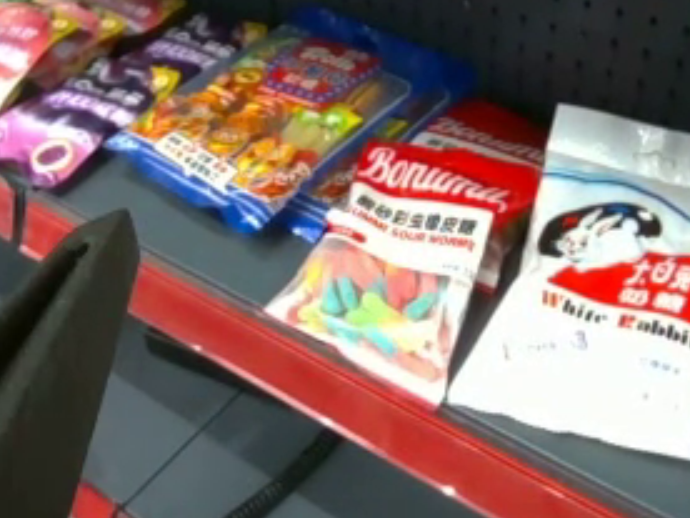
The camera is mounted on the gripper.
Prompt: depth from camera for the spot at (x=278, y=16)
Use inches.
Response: Estimated at 30.4in.

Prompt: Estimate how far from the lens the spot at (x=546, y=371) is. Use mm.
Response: About 434mm from the camera.

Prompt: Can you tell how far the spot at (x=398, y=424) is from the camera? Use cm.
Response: That's 46.1cm.

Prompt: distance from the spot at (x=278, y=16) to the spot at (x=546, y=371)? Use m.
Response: My estimate is 0.473m.

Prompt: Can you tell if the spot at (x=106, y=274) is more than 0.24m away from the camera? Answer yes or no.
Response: no

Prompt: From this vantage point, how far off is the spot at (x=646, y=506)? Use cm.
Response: 40.5cm.

